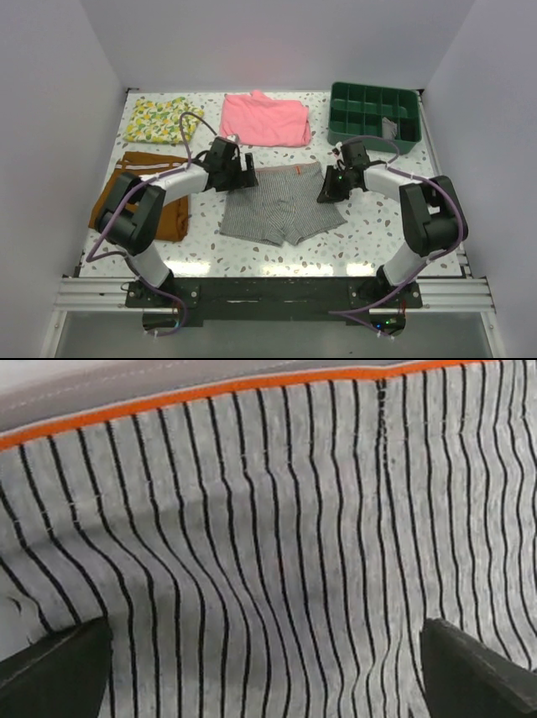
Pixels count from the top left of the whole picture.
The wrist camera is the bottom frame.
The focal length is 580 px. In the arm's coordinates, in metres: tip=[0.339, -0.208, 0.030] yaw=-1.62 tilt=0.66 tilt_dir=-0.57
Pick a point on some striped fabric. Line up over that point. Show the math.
Striped fabric: at (301, 503)
Spot straight below the gripper: (249, 613)
Gap right in the picture ≈ 0.015 m
Gap up in the picture ≈ 0.031 m
Picture right, in the arm's axes = (cos(yaw), sin(yaw)) = (cos(-1.62), sin(-1.62)) = (-0.049, -0.999)
Picture up, in the arm's axes = (-sin(yaw), cos(yaw)) = (0.999, -0.049)
Move = gap right × picture right + gap up × picture up = 0.015 × (-0.049, -0.999) + 0.031 × (0.999, -0.049) = (0.030, -0.017) m
New position = tip + move = (0.339, -0.208) + (0.030, -0.017) = (0.369, -0.225) m
Length of the move = √(0.030² + (-0.017)²) = 0.034 m
Lined up to begin with (within 0.02 m)? 0.034 ≥ 0.02, so no
